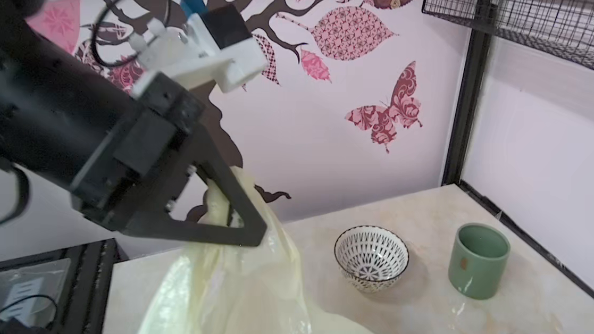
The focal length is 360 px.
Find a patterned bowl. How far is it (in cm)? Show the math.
Location: (372, 256)
Opposite edges: (343, 271), (402, 241)
Span in pixels = √((402 − 343)² + (271 − 241)²) = 66 px
Real span ≈ 10.6 cm
Depth = focal length × real span ÷ span in pixels = 360 × 10.6 ÷ 66 = 57.8 cm
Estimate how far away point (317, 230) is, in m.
0.681
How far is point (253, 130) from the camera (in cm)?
65.5
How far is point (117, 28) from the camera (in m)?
0.516
